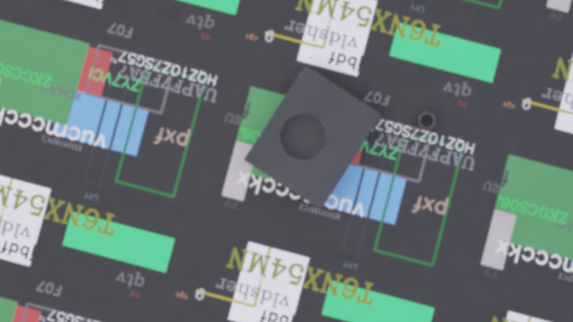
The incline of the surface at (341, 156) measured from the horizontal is 0°.
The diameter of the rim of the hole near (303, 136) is 2.5 cm.
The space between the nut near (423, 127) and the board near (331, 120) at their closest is 2.0 cm.
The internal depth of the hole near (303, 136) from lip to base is 0.5 cm.
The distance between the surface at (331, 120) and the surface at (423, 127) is 5.2 cm.
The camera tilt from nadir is 1°.
